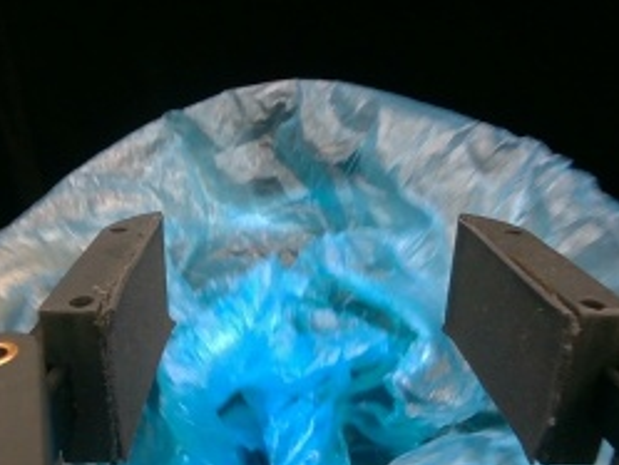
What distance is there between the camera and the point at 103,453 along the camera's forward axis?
0.252 feet

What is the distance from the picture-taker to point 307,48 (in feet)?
2.780

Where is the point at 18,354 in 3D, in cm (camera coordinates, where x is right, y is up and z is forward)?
(-3.8, -1.6, 6.7)

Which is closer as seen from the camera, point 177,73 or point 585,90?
point 585,90

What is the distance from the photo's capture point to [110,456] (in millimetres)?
77

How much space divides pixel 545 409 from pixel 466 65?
740 millimetres

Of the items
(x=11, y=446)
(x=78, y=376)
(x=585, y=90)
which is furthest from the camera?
(x=585, y=90)

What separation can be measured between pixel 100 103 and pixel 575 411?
1175 mm

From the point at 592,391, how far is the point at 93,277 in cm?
7.5

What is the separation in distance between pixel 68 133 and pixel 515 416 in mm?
1285

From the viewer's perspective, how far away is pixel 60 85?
1.141 metres

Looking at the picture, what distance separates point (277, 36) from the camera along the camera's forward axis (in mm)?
861

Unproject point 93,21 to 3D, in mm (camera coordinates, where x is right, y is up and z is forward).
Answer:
(-417, 407, 1016)

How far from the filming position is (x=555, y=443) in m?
0.082

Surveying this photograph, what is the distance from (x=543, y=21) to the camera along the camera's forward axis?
0.690 m

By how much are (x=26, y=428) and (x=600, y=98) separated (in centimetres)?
77.2

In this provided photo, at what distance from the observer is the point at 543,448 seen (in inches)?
3.24

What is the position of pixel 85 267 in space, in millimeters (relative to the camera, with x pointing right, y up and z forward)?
(-36, -6, 84)

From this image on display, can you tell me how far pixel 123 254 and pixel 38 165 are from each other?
4.585 feet

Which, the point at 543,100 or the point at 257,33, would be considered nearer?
the point at 543,100

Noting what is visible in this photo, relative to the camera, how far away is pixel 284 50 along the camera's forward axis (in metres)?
0.866

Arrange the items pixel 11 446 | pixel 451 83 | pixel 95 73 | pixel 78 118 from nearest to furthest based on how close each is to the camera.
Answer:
pixel 11 446
pixel 451 83
pixel 95 73
pixel 78 118

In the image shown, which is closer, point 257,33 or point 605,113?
point 605,113
